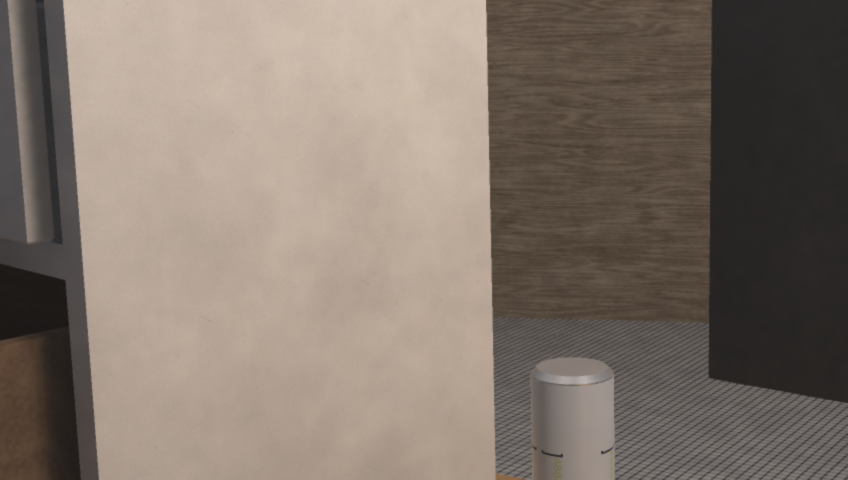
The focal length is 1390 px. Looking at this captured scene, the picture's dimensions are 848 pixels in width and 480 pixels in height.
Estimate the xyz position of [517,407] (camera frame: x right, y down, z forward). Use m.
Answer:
(0.223, 0.400, 3.315)

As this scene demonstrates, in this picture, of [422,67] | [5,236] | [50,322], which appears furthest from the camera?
[50,322]

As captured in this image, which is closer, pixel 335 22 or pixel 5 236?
pixel 5 236

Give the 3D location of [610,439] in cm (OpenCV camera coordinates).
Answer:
(11.9, 12.7, 88.3)

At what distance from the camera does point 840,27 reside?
74.9 centimetres

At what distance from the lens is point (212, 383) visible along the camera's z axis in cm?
60.0

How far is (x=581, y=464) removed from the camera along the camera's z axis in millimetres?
873

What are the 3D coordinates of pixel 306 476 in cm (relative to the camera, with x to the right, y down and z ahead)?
(-5.4, 11.0, 64.4)

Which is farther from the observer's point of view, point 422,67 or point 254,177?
point 422,67

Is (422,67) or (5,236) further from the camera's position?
(422,67)

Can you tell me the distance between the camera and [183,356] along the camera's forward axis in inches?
23.12

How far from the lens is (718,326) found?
0.827 metres

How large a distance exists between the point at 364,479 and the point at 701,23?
11.223ft

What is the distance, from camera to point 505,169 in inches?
162.17

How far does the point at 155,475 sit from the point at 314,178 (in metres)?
0.148

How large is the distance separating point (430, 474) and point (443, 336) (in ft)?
0.231

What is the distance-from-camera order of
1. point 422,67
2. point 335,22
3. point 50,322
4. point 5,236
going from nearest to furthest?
point 5,236, point 335,22, point 422,67, point 50,322

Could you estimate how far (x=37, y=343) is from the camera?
0.565 metres

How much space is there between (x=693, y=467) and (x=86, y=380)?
96.56 inches

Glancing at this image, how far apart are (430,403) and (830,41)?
294 millimetres

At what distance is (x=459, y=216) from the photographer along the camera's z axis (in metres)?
0.696

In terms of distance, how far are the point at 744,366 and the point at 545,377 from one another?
4.94 inches

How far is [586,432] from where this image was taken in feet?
2.855
